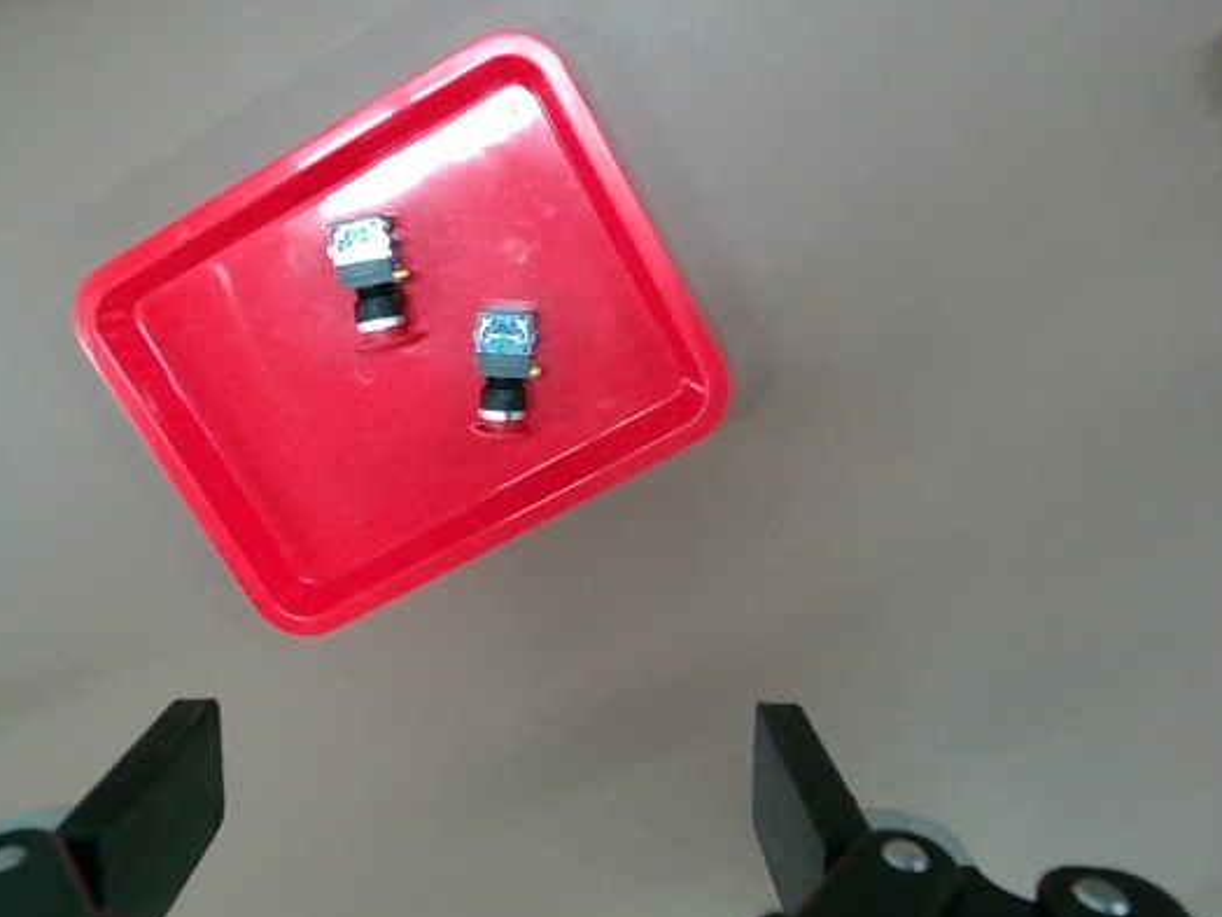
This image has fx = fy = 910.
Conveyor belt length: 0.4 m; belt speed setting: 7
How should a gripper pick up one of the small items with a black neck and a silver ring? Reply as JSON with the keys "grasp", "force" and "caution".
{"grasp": "close the fingers across the narrow sides of the body", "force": "gentle but firm", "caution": "avoid pressing on the red cap or the small yellow tab"}
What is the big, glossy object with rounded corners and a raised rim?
It is a red tray.
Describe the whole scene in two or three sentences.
A shiny red rectangular tray with rounded corners sits at an angle on a plain grey surface. Two similar small switch-like parts lie inside it. Two black gripper fingers reach in from the bottom of the view.
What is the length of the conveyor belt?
0.4 m
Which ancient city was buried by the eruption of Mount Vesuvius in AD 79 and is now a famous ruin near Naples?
Pompeii
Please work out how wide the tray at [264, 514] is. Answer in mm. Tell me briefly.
I'd put it at 330 mm.
